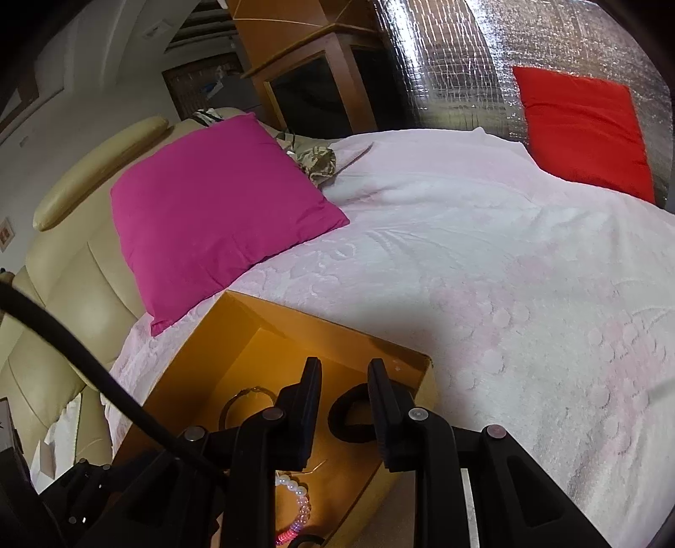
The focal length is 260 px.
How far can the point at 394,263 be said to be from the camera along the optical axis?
290 mm

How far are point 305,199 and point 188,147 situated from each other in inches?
10.31

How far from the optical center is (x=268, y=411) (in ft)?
0.26

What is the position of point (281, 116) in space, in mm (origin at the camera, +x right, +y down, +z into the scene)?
(-221, -660, 766)

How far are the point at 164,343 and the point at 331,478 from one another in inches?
12.89

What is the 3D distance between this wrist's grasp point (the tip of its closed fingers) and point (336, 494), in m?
0.09

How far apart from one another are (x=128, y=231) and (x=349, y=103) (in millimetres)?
679

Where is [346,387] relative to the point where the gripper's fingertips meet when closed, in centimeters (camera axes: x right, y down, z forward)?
(0.3, 3.1, 5.6)

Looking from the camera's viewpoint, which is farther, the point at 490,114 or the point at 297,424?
the point at 490,114

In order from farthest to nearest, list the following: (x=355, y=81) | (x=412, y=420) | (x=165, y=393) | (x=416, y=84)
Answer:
(x=416, y=84)
(x=355, y=81)
(x=165, y=393)
(x=412, y=420)

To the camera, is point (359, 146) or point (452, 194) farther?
point (359, 146)

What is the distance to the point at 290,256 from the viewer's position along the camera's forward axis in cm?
38.1

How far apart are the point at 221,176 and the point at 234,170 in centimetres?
2.5

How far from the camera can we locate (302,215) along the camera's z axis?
39.3 cm

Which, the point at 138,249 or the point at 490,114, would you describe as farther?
the point at 490,114

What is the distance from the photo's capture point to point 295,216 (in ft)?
1.27

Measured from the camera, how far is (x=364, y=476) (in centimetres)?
13.5

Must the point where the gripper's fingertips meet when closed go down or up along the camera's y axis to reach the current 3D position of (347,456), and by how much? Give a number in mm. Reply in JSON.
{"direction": "down", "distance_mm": 69}

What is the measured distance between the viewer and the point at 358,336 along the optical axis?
14.4cm

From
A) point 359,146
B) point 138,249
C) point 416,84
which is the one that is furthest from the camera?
point 416,84

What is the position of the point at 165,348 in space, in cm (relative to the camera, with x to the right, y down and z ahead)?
(-26.5, 7.7, 31.9)

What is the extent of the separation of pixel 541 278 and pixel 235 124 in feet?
1.90

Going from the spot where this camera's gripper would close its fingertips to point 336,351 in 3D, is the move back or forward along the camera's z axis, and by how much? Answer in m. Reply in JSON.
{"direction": "forward", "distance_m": 0.056}

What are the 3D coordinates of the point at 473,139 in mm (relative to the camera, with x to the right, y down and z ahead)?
(257, -307, 390)

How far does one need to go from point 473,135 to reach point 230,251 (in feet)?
1.65

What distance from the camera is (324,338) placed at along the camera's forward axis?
0.582 feet

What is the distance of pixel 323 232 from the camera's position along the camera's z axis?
0.41 m
